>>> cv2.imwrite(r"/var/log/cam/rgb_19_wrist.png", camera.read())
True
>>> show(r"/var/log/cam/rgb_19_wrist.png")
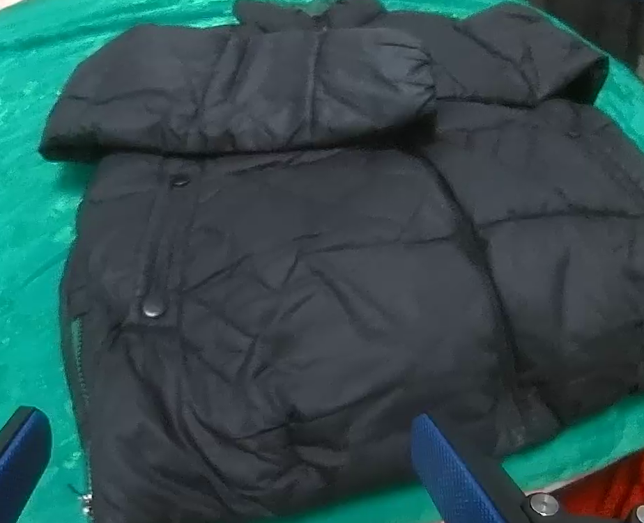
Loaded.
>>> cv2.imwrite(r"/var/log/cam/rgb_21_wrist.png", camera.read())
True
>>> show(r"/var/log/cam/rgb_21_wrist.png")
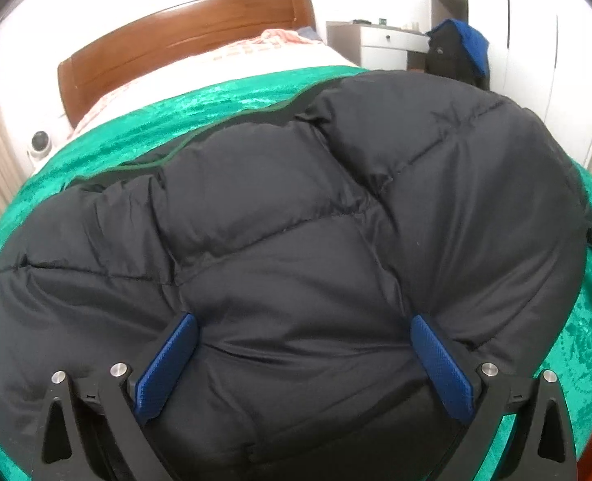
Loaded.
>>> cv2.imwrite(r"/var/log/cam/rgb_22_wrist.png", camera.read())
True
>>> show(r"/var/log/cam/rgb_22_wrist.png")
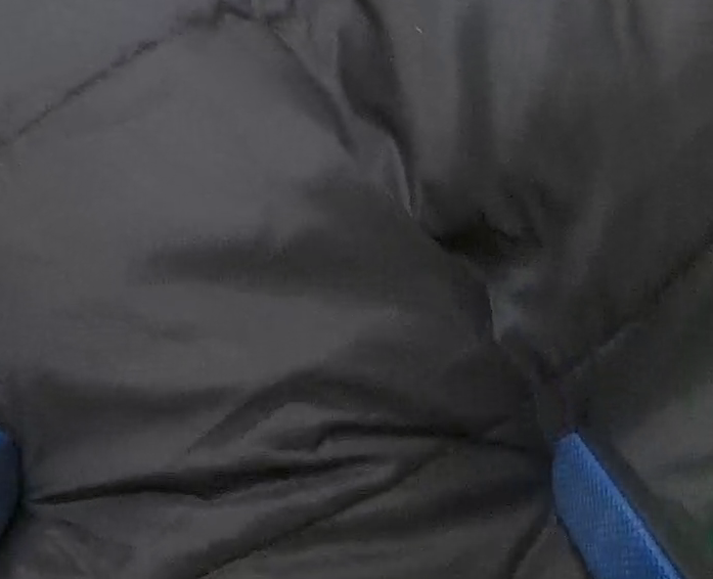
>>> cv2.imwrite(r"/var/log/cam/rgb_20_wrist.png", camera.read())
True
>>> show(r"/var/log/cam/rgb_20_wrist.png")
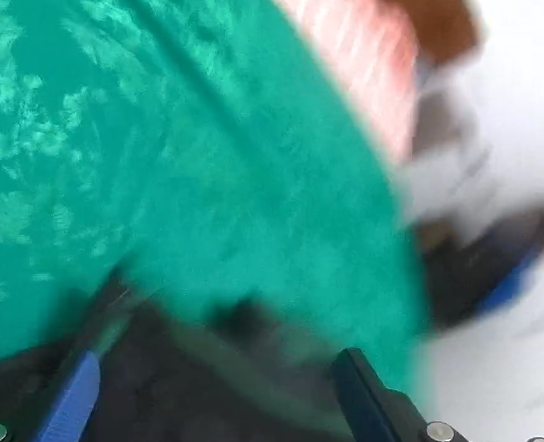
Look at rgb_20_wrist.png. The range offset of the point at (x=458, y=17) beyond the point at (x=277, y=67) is 0.816m.
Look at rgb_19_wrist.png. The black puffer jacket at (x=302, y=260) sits 0.261m from the camera.
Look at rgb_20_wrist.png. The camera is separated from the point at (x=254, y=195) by 0.502m.
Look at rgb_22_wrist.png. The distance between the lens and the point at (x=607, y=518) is 0.094m.
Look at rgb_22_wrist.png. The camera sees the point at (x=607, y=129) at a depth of 0.121m.
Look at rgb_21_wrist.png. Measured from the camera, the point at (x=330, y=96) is 0.173m away.
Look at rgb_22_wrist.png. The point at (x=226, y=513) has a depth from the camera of 0.099m.
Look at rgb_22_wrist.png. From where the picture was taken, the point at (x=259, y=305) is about 0.109m away.
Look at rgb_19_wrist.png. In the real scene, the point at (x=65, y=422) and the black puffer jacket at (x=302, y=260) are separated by 0.193m, point to point.
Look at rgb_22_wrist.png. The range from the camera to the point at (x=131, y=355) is 0.105m.
